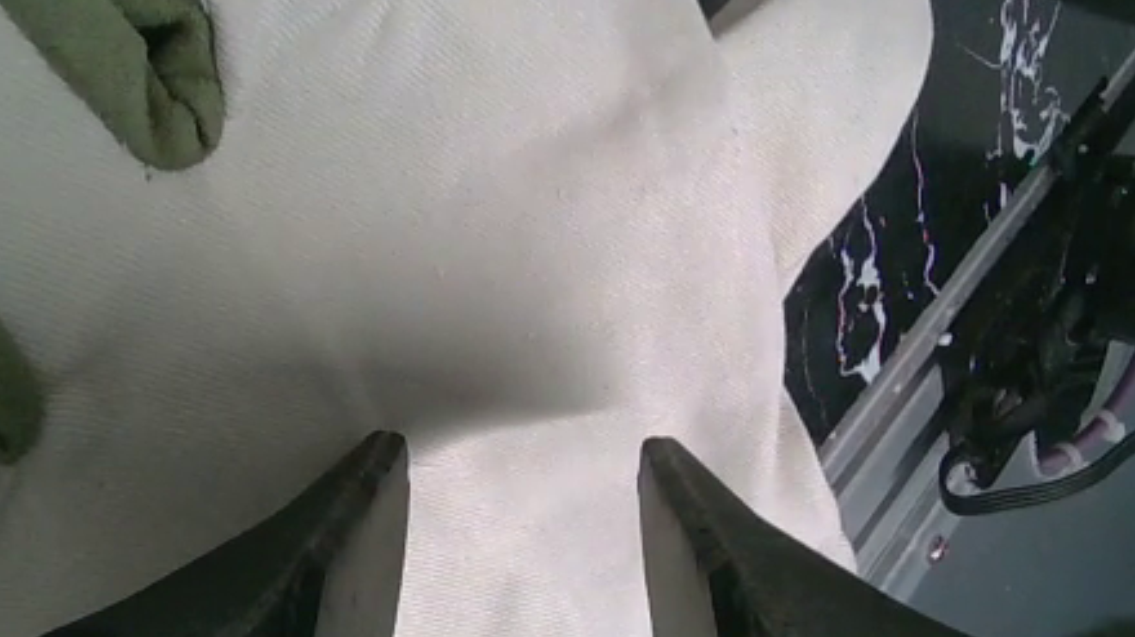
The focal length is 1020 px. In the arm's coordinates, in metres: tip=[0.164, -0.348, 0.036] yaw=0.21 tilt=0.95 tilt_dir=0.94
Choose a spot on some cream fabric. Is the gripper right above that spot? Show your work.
Cream fabric: at (504, 217)
Where the gripper would land: (488, 444)
Error right in the picture ≈ -0.002 m
Error up in the picture ≈ 0.036 m
Picture right, in the arm's axes = (cos(yaw), sin(yaw)) = (cos(0.21), sin(0.21)) = (0.978, 0.208)
Picture up, in the arm's axes = (-sin(yaw), cos(yaw)) = (-0.208, 0.978)
Move = error right × picture right + error up × picture up = -0.002 × (0.978, 0.208) + 0.036 × (-0.208, 0.978) = (-0.009, 0.035) m
New position = tip + move = (0.164, -0.348) + (-0.009, 0.035) = (0.155, -0.313) m
Length of the move = √((-0.009)² + 0.035²) = 0.036 m
Lined up (within 0.02 m)? 0.036 ≥ 0.02, so no
